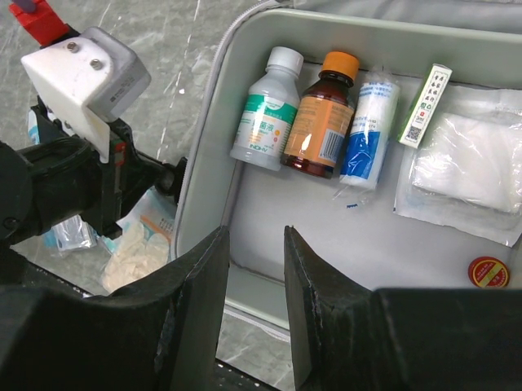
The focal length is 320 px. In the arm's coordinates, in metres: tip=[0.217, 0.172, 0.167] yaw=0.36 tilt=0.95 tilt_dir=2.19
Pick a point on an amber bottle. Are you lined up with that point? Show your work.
Amber bottle: pixel (325, 113)
Where the gripper would land if lowered straight down: (318, 219)
Error right in the image ~ 0.013 m
Error up in the image ~ 0.084 m
Image right, in the arm's axes = (cos(yaw), sin(yaw)) = (cos(0.36), sin(0.36)) = (0.936, 0.352)
Image up, in the arm's axes = (-sin(yaw), cos(yaw)) = (-0.352, 0.936)
Move = error right * image right + error up * image up = 0.013 * (0.936, 0.352) + 0.084 * (-0.352, 0.936) = (-0.017, 0.083) m
Target = tip + move = (0.217, 0.172) + (-0.017, 0.083) = (0.200, 0.255) m
Length of the move = sqrt((-0.017)**2 + 0.083**2) = 0.085 m
Lined up (within 0.02 m)? 0.085 >= 0.02, so no
